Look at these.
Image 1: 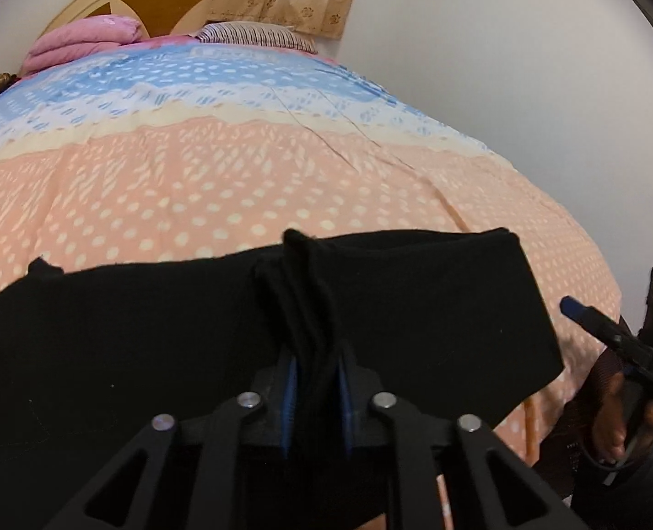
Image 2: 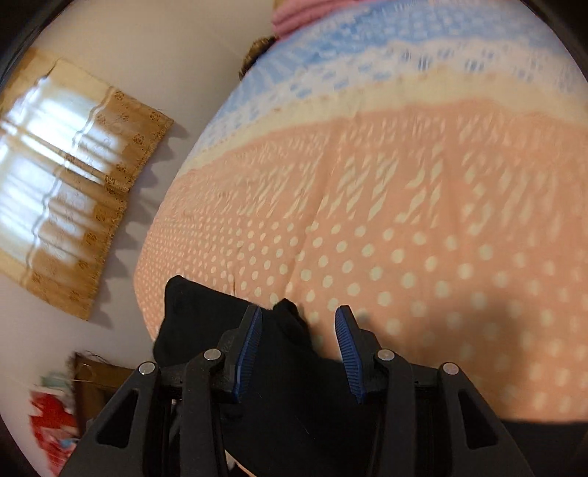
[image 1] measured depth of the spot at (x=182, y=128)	26.4 centimetres
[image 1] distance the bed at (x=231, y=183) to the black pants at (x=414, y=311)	16.5 centimetres
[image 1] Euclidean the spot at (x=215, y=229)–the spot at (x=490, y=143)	154.2 centimetres
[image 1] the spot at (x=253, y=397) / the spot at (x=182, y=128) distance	30.9 centimetres
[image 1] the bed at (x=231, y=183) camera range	20.8 centimetres
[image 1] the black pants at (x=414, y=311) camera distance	14.9 centimetres
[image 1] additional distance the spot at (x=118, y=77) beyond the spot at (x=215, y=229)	21.8 centimetres
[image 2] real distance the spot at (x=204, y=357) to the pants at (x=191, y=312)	22.0 centimetres
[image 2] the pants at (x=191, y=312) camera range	26.0 centimetres
